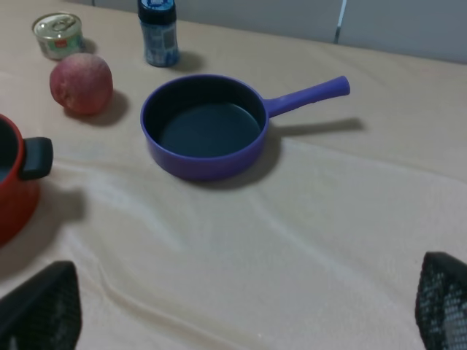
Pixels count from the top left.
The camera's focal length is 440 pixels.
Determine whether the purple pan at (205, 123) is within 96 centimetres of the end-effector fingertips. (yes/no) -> yes
